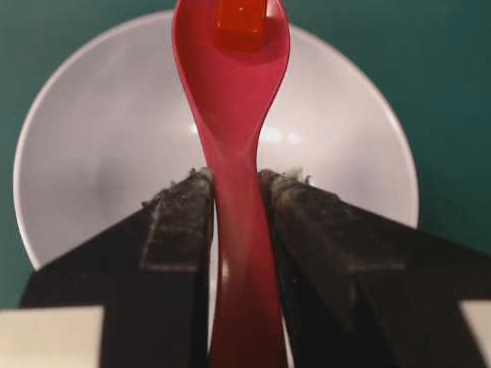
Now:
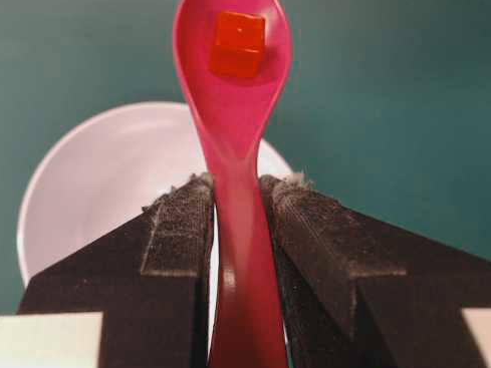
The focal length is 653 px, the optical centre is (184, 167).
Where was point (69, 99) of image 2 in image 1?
[69, 48]
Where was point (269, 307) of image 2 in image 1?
moved
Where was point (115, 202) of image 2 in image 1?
[138, 153]
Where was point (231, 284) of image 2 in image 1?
moved
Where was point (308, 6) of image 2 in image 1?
out of view
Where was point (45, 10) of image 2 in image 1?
out of view
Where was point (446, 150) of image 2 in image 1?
out of view
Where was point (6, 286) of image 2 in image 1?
[15, 276]
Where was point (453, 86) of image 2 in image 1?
out of view
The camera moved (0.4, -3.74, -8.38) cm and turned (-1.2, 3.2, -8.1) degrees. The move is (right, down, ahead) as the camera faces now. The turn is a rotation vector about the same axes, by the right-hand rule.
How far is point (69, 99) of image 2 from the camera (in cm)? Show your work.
Same point in image 1: (69, 48)
Lens distortion: small
Corrected for the turn = (69, 48) rotated by (1.2, -3.2, 8.1) degrees = (50, 15)
Parallax in y = 15 − 99 = -84 px
Pixels from centre = 15 − 167 = -152 px
Depth = (focal length × move down − pixels from centre × move ahead) ÷ parallax = (653 × (-3.74) − (-152) × (-8.38)) ÷ (-84) = (-2442.22 − 1273.76) ÷ (-84) = -3715.98 ÷ (-84) = 44.2 cm
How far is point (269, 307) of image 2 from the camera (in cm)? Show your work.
Same point in image 1: it moved, so can't triangulate
Estimated depth ≈ 14.0 cm
